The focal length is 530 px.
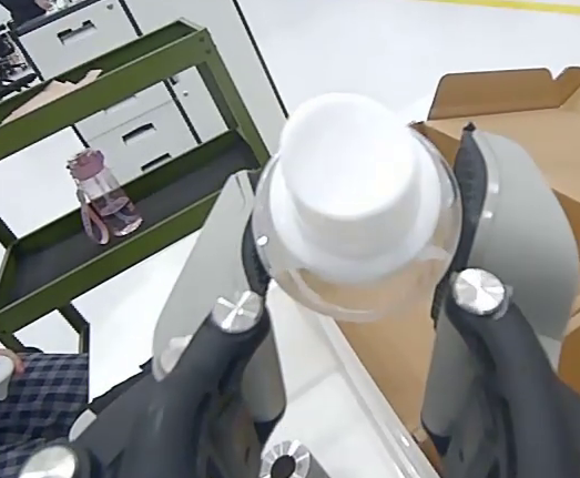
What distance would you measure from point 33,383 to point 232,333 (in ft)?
2.566

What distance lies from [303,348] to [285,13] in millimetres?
4568

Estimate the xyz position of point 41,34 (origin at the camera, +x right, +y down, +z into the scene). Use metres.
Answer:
(-0.851, -0.694, 1.851)

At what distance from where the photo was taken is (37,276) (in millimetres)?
1299

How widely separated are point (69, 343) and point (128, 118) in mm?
903

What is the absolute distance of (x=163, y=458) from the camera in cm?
7.2

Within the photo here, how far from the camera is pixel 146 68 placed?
1.008m

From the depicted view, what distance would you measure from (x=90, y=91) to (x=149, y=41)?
13.45 inches

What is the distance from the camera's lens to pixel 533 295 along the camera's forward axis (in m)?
0.093

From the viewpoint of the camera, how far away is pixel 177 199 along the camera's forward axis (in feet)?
4.460

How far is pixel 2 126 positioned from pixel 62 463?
1.033 metres

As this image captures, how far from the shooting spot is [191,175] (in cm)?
144.5

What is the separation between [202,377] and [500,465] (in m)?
0.043

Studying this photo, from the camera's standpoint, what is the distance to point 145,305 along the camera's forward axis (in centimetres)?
69.1

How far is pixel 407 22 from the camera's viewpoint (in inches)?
121.46

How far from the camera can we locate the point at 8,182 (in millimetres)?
3501

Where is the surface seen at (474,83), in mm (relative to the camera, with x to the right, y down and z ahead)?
(206, -179, 578)

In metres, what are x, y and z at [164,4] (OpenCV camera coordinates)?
(-0.470, -0.845, 1.912)

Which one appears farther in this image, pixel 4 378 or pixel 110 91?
pixel 110 91
